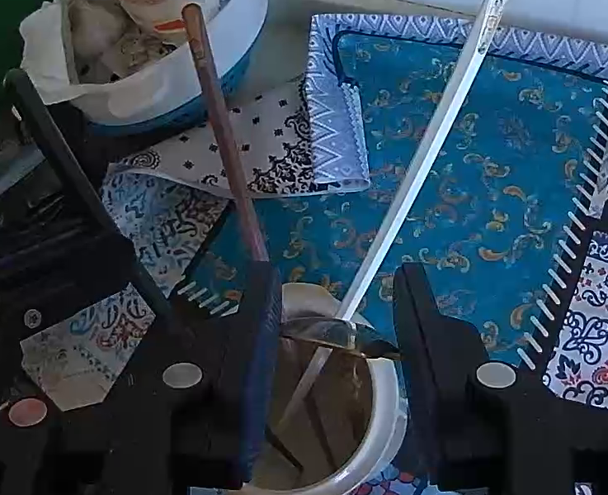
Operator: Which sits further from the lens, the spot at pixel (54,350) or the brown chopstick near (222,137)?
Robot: the spot at pixel (54,350)
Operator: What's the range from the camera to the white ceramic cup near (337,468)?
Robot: 18.6 cm
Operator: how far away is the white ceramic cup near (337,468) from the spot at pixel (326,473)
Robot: 0.5 cm
